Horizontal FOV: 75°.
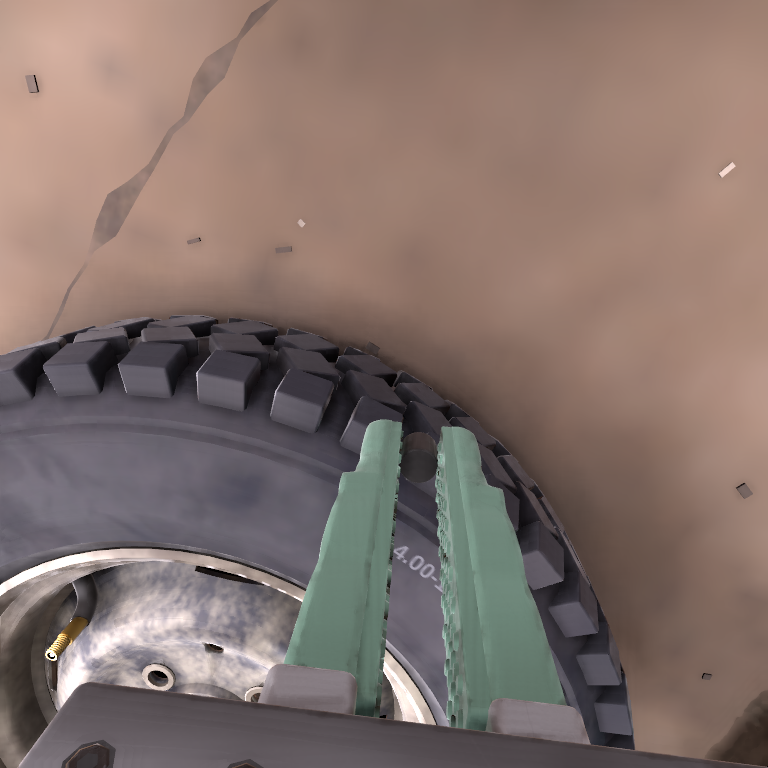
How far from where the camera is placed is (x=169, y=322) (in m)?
0.290

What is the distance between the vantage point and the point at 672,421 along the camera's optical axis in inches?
13.37

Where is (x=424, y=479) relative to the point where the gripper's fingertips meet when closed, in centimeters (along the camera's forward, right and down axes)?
(-0.9, 0.1, 0.9)

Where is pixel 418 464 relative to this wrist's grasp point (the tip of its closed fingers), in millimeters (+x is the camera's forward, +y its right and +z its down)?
(-10, -1, 4)

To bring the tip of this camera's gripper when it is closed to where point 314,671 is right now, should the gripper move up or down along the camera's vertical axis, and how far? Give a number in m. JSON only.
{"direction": "down", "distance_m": 0.019}

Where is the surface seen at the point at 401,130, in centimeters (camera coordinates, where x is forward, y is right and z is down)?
(29.6, 1.0, -15.0)

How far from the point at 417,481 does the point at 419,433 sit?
16mm

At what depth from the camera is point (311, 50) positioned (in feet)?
0.942

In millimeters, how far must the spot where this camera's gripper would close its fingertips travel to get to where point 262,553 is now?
133

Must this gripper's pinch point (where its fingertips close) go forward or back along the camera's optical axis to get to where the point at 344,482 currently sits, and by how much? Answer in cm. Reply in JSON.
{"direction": "back", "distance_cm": 4.3}

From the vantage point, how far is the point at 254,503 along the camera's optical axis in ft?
0.780

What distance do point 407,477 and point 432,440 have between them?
15 mm

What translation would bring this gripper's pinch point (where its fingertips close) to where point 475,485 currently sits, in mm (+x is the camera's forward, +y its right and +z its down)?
(-41, 11, 5)

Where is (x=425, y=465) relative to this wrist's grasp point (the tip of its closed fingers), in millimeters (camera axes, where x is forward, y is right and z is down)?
(-10, 1, 5)

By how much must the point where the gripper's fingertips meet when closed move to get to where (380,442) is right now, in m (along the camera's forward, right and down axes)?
(-0.020, -0.013, -0.004)

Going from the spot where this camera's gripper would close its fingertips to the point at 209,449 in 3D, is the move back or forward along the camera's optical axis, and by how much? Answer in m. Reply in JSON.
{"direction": "forward", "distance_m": 0.068}

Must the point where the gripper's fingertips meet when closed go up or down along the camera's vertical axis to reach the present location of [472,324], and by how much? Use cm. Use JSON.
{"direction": "up", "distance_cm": 6.0}

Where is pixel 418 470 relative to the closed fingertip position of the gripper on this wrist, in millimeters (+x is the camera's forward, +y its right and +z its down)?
(-10, -1, 6)

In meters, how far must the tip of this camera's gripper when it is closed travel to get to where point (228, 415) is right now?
0.109
